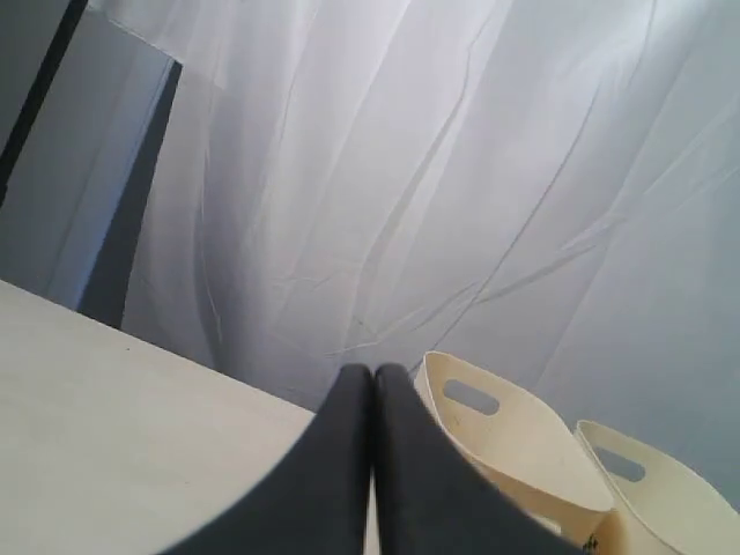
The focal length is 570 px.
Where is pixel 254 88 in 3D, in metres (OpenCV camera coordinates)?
(-0.161, -0.230, 0.808)

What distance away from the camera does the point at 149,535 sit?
439 mm

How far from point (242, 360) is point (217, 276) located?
0.455ft

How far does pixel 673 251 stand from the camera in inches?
31.33

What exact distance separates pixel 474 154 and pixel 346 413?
2.391ft

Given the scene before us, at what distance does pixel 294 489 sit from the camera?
0.072 metres

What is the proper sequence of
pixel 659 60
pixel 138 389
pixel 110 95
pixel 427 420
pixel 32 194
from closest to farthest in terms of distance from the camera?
pixel 427 420 < pixel 138 389 < pixel 659 60 < pixel 110 95 < pixel 32 194

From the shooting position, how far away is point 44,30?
0.802 m

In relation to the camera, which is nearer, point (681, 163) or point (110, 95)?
point (681, 163)

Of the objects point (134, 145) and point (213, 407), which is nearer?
point (213, 407)

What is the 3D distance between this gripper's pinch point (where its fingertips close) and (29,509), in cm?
41.4

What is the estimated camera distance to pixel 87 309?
963mm

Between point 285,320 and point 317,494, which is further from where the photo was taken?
point 285,320

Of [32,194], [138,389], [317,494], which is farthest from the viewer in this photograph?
[32,194]

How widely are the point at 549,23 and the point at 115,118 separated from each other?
0.644 m

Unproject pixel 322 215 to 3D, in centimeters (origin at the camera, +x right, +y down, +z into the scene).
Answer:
(-6.8, -5.2, 83.0)

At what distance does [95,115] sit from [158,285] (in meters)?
0.280

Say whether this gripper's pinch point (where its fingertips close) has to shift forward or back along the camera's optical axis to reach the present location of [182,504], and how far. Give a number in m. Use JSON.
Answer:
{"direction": "forward", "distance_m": 0.362}

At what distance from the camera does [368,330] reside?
857 mm

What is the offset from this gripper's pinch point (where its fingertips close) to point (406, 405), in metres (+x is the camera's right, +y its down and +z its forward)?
(0.005, -0.006, -0.023)

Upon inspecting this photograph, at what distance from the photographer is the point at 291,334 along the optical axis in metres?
0.876

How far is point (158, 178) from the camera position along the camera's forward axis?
883mm

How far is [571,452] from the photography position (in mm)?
599

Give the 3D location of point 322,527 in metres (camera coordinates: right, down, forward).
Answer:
(-0.005, 0.030, 0.063)

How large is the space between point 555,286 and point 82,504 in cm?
63.3

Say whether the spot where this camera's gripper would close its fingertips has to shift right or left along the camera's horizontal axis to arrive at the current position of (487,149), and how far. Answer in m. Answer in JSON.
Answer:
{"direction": "right", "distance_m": 0.162}

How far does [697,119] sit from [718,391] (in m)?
0.392
